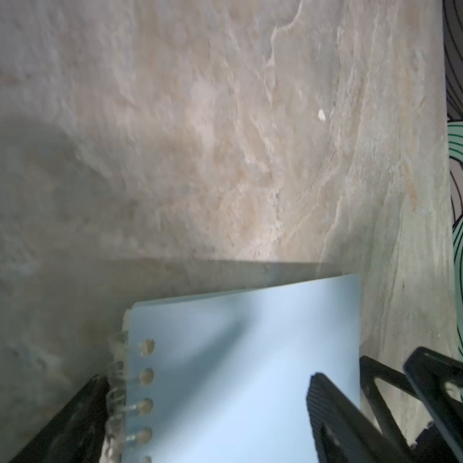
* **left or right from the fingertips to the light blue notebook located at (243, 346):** right
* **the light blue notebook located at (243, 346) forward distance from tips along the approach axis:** 2.9 centimeters
